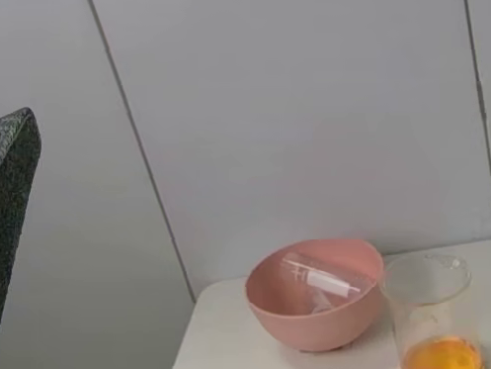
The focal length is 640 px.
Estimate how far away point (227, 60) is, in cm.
72.8
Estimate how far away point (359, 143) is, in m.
0.750
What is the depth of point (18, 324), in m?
0.931
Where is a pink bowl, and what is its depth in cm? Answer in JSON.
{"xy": [322, 331], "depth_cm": 62.2}
